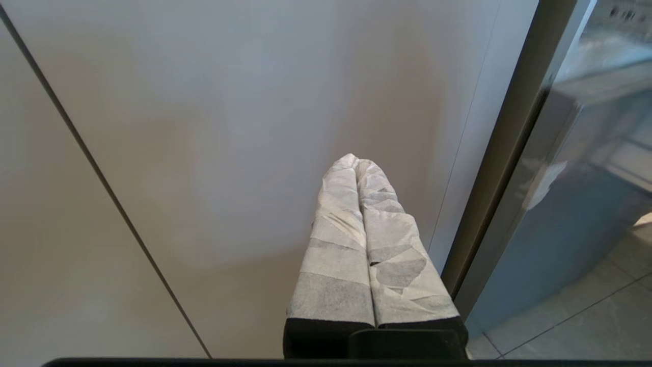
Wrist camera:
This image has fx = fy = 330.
How far does the spot at pixel x=49, y=34 lie from the point of view of this shot?
0.243 m.
How far off is the white cabinet panel at x=229, y=127 from whoever took this picture?
0.346 m.
Find the distance between the spot at pixel x=33, y=261 and the camera.
0.349 m.
